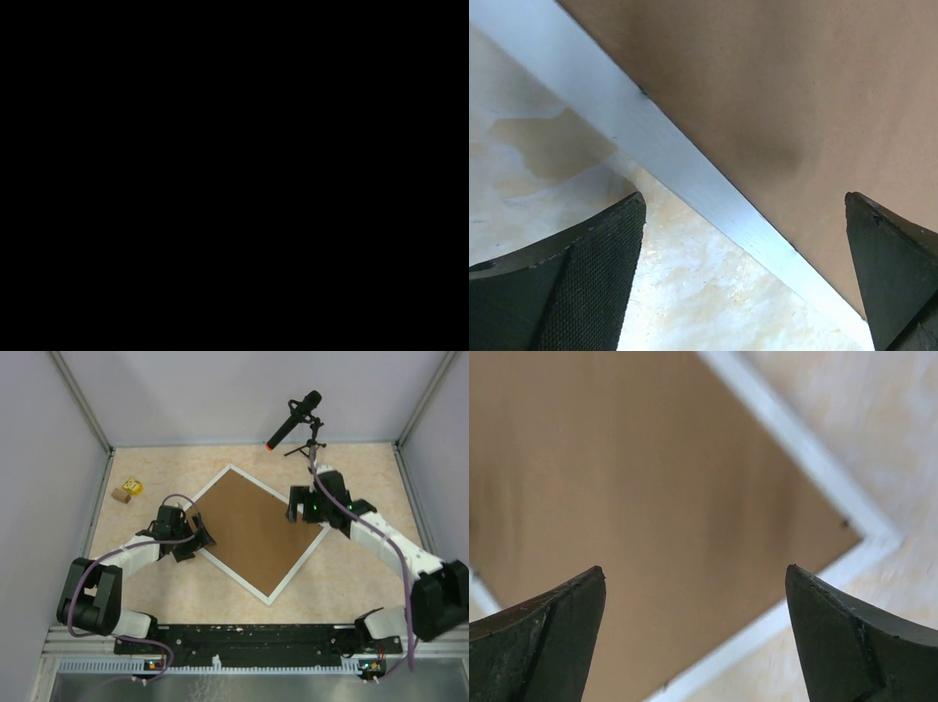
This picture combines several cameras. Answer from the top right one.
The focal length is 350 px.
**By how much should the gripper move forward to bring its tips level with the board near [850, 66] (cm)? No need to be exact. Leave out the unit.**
6

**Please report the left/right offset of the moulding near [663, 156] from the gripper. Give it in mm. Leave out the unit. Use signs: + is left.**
34

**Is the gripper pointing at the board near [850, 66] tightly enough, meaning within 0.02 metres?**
no

